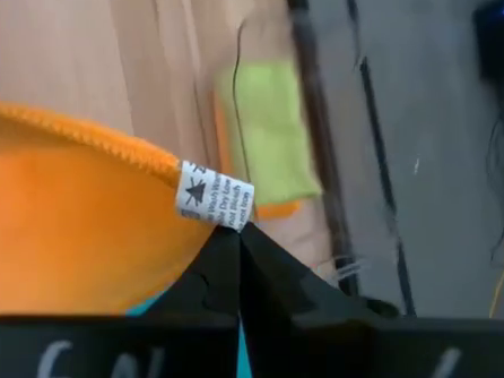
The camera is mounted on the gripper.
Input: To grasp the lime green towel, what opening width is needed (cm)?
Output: roughly 8.1 cm
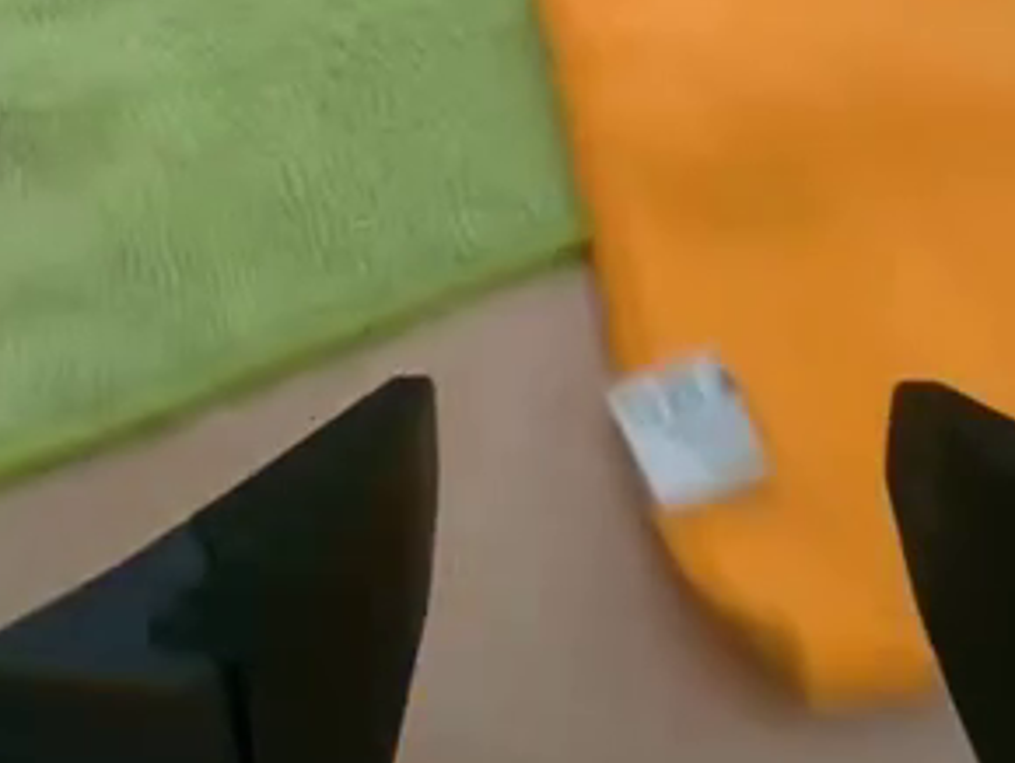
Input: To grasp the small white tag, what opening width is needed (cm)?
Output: roughly 1.9 cm
